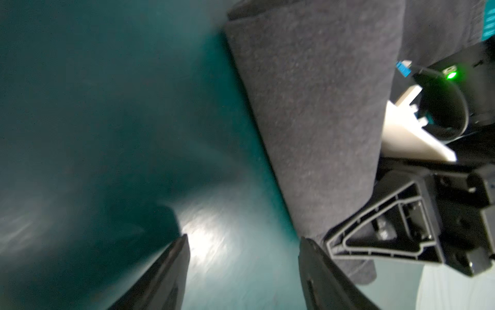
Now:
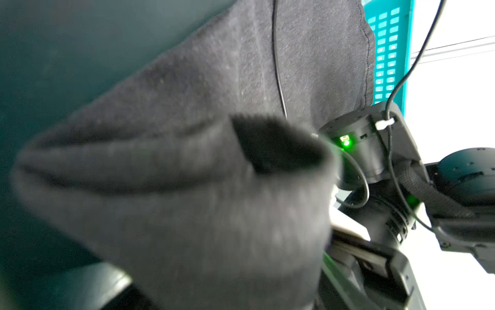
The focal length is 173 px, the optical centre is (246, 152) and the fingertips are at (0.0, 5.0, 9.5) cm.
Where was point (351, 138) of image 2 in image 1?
[460, 67]
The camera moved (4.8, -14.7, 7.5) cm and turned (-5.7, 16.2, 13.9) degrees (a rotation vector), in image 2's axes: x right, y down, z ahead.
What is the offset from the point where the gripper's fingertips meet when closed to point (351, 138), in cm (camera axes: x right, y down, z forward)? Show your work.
Same point in image 1: (460, 67)
Lens distortion: small
Corrected for the turn = (460, 67) rotated by (5.7, -16.2, -13.9) degrees = (353, 32)
Parallax in y = 32 - 138 = -106 px
Pixels from centre = 32 - 152 = -120 px
Depth = (focal length × move down - pixels from centre × move ahead) / parallax = (173 × (-14.7) - (-120) × 7.5) / (-106) = (-2543.1 - (-900)) / (-106) = -1643.1 / (-106) = 15.5 cm
Right of the camera = (x - centre x) × depth / focal length = (351 - 246) × 15.5 / 173 = 9.4 cm
Down from the camera = (y - centre y) × depth / focal length = (138 - 152) × 15.5 / 173 = -1.3 cm
Offset = (right, down, depth) - fingertips = (9.4, -1.3, 15.5) - (0.0, 5.0, 9.5) = (9.4, -6.3, 6.0) cm
Is that point where the fingertips would close? no
